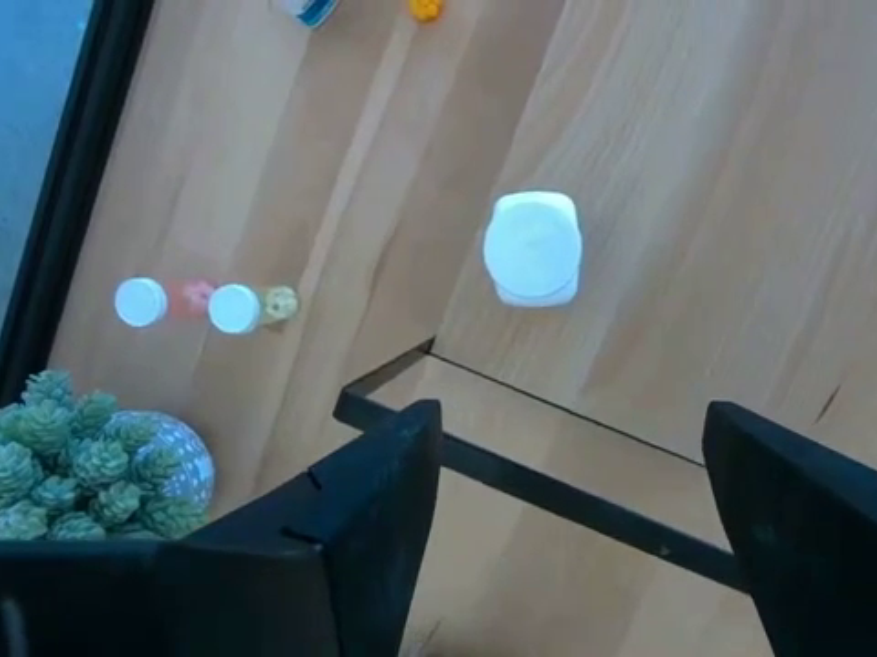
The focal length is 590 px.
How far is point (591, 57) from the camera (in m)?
0.31
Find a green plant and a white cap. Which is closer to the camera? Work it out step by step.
Green plant: pixel (53, 455), depth ≈ 29.7 cm
White cap: pixel (534, 247), depth ≈ 23.8 cm
Depths: 23.8 < 29.7
Closer to the camera: white cap
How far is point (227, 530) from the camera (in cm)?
6.2
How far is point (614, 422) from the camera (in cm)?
33.0
